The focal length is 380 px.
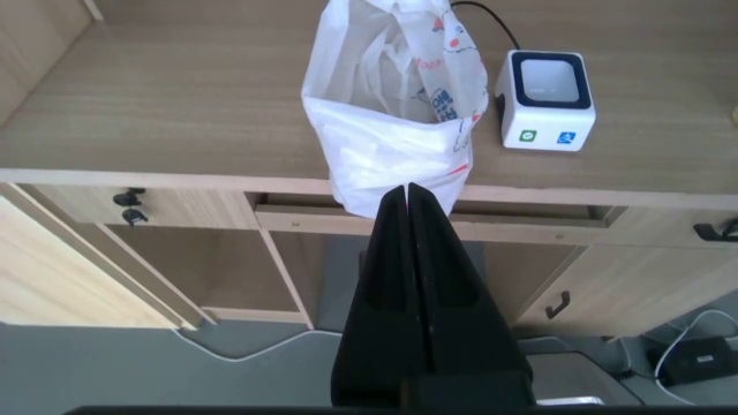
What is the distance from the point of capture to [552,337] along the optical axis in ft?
3.34

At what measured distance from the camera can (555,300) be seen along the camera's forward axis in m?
0.78

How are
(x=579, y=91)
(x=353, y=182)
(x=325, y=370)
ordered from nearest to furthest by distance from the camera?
(x=353, y=182), (x=579, y=91), (x=325, y=370)

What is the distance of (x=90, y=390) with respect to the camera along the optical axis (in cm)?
101.3

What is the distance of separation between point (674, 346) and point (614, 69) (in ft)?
2.75

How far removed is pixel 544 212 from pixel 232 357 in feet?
2.96

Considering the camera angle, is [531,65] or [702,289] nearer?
[531,65]

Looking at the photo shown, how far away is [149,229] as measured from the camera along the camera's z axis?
76.7 centimetres

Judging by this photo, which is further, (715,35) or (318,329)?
(318,329)

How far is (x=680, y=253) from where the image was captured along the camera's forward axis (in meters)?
0.59

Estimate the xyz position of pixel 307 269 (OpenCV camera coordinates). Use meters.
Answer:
(-0.151, 0.133, 0.953)

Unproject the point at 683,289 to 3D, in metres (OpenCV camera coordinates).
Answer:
(0.587, 0.137, 0.706)

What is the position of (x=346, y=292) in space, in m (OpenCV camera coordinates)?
(-0.066, 0.235, 1.176)

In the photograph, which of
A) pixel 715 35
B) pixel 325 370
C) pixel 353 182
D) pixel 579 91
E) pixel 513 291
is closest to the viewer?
pixel 353 182

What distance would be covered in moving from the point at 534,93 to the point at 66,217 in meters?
0.72

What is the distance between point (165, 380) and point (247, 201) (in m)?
0.78

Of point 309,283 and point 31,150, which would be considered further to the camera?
point 309,283

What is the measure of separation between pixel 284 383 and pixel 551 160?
87.7 cm

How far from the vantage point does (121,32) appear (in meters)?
0.64

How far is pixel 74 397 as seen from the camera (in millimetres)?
1006

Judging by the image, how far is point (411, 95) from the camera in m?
0.54

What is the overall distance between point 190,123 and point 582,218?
22.48 inches

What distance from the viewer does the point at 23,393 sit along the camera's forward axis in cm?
101.2
